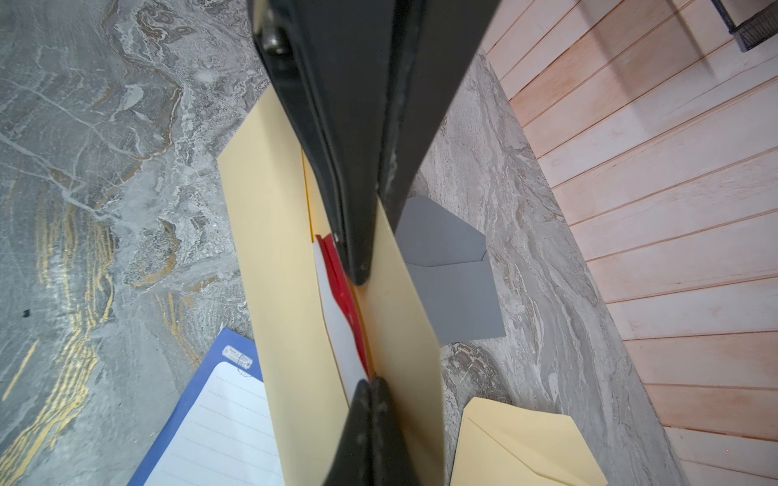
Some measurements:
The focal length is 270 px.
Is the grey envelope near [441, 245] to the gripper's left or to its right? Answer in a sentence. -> For alignment with the grey envelope, the direction of travel is right.
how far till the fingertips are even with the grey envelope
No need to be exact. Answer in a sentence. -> The fingertips would draw even with the grey envelope after a forward move of 25 cm.
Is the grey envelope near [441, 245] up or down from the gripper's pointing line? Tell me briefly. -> Go down.
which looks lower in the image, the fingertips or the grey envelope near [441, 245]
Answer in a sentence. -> The fingertips are lower in the image.
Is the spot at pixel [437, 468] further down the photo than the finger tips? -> Yes.
